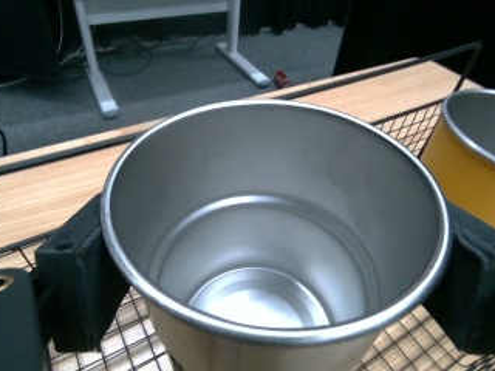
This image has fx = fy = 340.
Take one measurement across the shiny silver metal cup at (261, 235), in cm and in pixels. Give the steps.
Actual size ~ 6.8 cm
Edges: (104, 235), (449, 235)
Size in pixels = 449 - 104 = 345 px
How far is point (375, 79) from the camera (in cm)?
44.9
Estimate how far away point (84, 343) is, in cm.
6.9
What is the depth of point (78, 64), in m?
1.71
